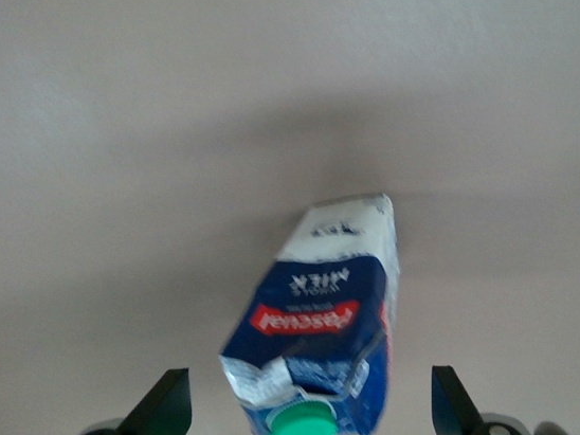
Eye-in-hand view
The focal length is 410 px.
<question>If the hand keeps moving straight where it points, how far until the fingertips are level with the green cap? (in inches) A rough figure will do.</question>
<answer>1 in.</answer>
<question>tell me up or down in the wrist image to point at the green cap</question>
<answer>Down.</answer>
